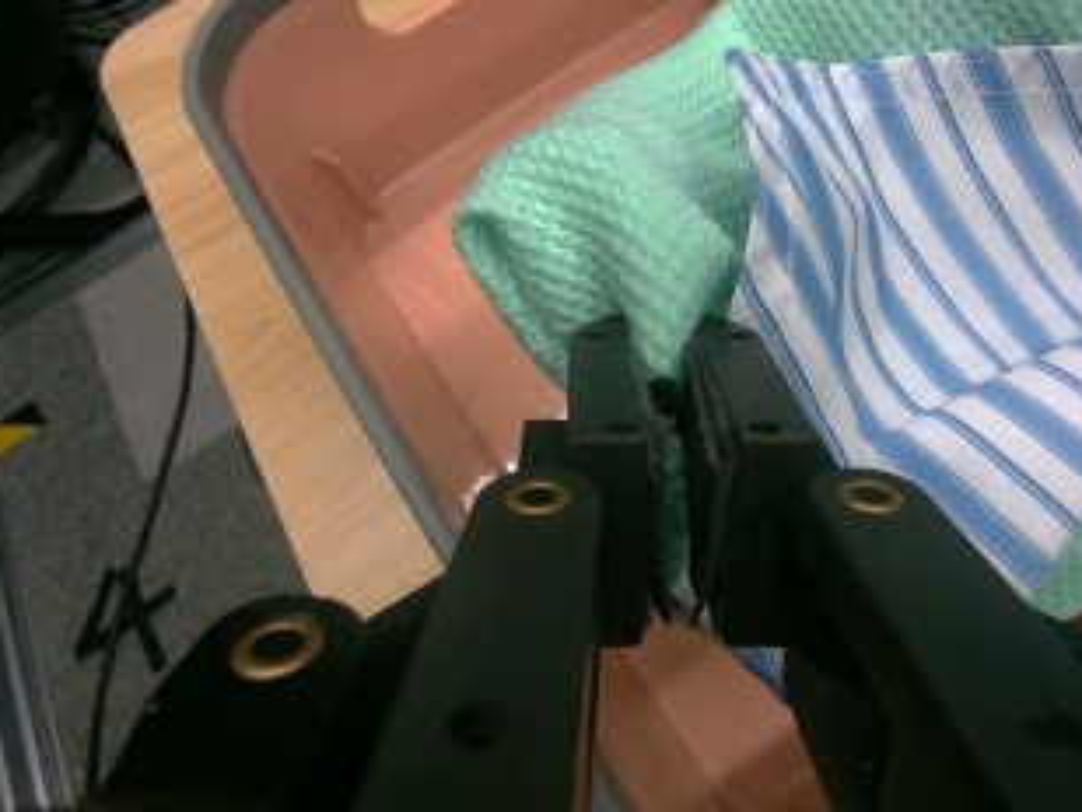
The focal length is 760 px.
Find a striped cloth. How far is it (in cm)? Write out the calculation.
Pixel: (1041, 295)
Edge pixels: (1038, 46), (1045, 574)
Span in the image = √((1045 − 1038)² + (574 − 46)²) = 528 px
Physical span ≈ 7.5 cm
Depth = focal length × physical span ÷ span in the image = 760 × 7.5 ÷ 528 = 10.8 cm
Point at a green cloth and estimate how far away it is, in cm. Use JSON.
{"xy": [604, 215], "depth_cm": 9.3}
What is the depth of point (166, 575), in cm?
97.2
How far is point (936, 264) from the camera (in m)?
0.11
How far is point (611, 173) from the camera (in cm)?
9.2
